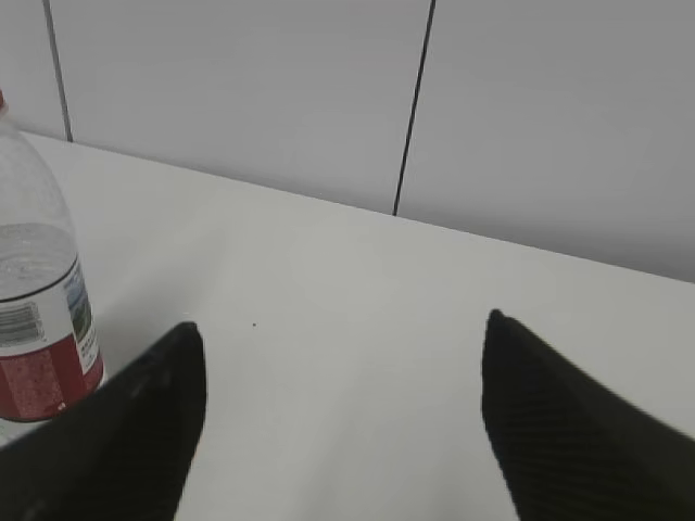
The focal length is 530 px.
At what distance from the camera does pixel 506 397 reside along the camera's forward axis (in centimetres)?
10.6

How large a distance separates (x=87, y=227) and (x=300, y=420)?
0.30 metres

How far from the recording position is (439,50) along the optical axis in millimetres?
492

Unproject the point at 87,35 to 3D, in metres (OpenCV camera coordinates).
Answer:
(-0.279, -0.218, 0.570)

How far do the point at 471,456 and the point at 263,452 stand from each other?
5.19 inches

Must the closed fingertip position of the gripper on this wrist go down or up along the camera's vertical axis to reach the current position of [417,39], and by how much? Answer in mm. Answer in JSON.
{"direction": "up", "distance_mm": 210}

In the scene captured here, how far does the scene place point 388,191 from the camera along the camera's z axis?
58.7 cm

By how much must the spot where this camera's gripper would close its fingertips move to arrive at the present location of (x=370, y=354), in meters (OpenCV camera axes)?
(0.017, 0.061, 0.285)

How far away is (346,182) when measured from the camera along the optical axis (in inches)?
23.35

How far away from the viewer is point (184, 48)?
55.2cm

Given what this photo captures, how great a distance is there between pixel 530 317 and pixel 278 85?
13.13 inches

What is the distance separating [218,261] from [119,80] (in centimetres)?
26.0

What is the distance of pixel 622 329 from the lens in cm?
46.0

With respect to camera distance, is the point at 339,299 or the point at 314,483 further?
the point at 339,299

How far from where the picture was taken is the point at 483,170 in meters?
0.55

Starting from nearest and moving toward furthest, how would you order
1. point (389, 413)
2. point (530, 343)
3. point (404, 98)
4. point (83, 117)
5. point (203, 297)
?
point (530, 343) → point (389, 413) → point (203, 297) → point (404, 98) → point (83, 117)

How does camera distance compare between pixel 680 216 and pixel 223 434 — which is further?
pixel 680 216

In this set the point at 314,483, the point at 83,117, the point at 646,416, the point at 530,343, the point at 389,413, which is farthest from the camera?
the point at 83,117

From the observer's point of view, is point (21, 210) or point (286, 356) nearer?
point (21, 210)

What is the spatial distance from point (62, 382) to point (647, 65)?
1.638 ft

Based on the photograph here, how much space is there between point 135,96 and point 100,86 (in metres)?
0.04

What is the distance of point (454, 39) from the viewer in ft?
1.59

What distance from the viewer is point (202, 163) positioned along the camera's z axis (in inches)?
24.66

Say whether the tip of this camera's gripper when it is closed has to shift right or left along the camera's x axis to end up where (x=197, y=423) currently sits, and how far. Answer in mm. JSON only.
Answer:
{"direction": "left", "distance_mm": 31}

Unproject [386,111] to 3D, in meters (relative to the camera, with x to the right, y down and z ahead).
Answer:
(0.036, -0.130, 0.537)

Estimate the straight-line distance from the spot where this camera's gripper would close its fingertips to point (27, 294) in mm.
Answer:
199

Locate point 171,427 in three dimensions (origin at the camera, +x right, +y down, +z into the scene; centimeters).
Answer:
(-3.3, 3.4, 9.8)
